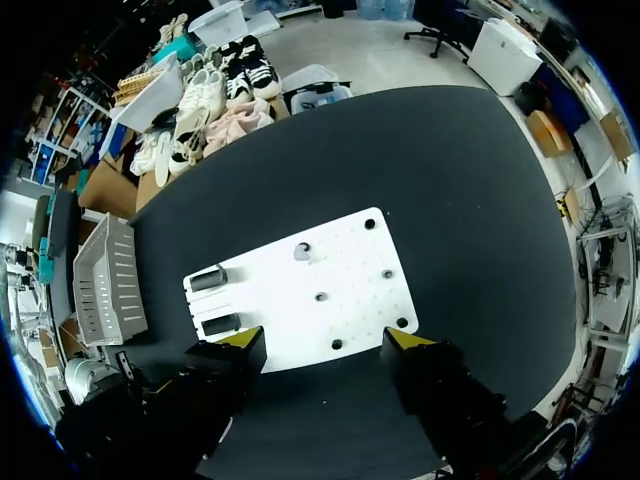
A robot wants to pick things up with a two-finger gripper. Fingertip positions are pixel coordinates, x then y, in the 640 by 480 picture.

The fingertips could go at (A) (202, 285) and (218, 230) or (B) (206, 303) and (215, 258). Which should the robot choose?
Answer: B

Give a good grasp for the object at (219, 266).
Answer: [[210, 264], [218, 294]]

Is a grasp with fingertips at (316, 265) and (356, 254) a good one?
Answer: No

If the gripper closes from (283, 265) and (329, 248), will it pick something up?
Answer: Yes

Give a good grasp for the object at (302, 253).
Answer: [[290, 258], [318, 246]]

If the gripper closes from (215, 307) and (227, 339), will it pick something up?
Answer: Yes

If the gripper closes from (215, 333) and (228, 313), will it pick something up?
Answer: No

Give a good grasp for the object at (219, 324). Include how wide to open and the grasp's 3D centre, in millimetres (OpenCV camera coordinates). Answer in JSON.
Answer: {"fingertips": [[222, 307], [232, 337]], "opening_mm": 42, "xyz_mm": [-128, 94, 246]}

